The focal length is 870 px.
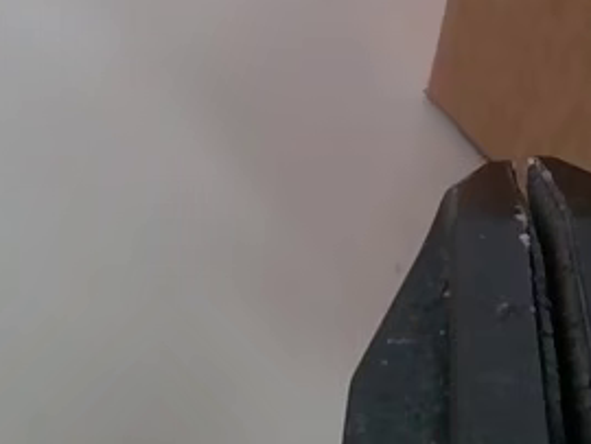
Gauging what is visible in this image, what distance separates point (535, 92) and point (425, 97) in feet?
0.138

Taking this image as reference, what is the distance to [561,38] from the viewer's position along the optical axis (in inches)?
4.54

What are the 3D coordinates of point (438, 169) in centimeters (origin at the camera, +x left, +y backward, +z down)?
(-2.7, -16.4, -1.0)

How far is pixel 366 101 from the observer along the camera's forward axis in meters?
0.169

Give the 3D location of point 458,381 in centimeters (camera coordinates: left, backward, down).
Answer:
(-1.2, -6.2, 1.1)

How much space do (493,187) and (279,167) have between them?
0.081 metres

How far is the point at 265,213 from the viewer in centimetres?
15.9

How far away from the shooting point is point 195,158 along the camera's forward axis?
0.535ft

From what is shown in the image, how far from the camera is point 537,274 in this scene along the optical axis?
0.070 meters

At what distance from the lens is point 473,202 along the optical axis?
8.1 cm

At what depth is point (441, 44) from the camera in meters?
0.157

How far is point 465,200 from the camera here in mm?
82

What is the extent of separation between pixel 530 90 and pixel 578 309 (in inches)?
2.84

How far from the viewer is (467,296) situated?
6.8 cm

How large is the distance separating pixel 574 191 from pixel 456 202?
11 millimetres

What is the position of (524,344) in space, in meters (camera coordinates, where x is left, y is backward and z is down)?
(-0.017, -0.063, 0.009)
